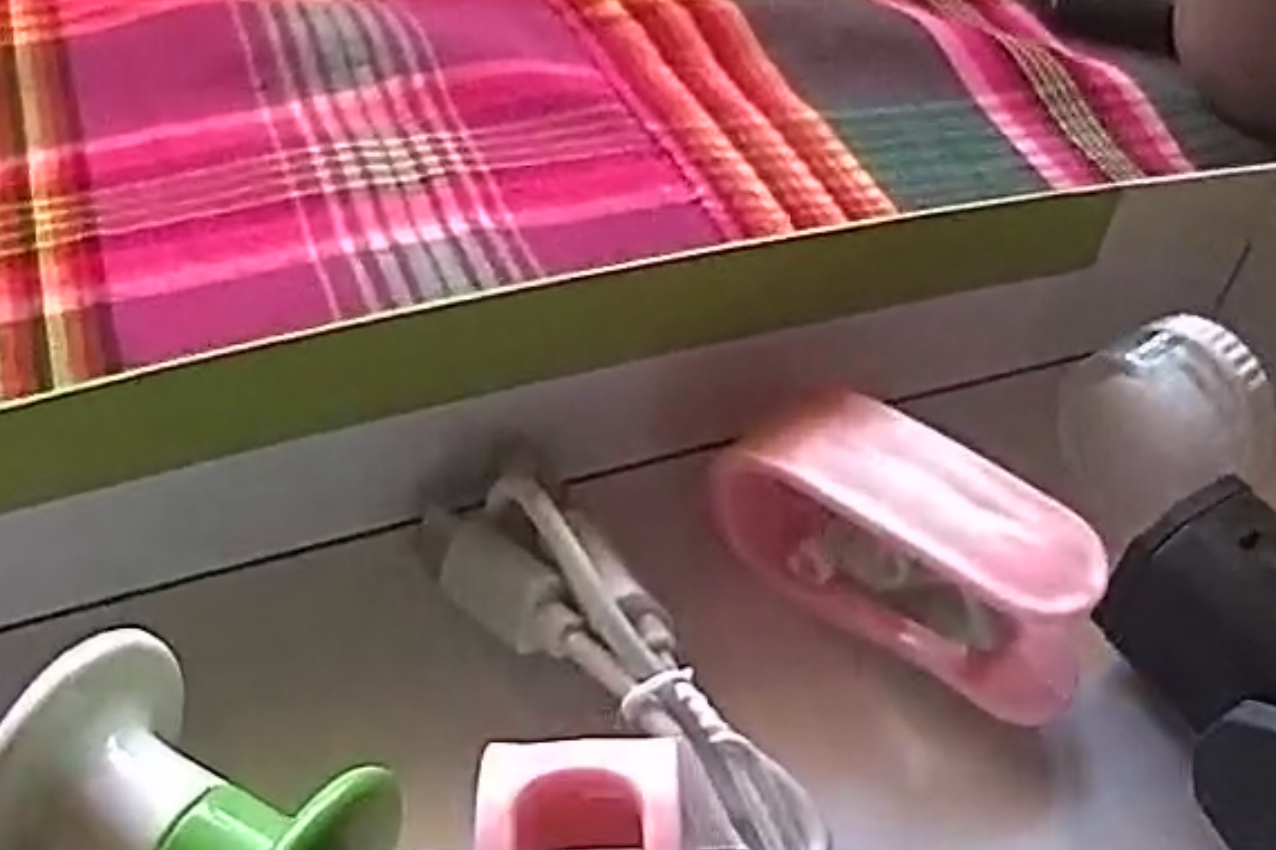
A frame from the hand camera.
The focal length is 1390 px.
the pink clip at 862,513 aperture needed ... 25mm
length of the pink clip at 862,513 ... 45mm
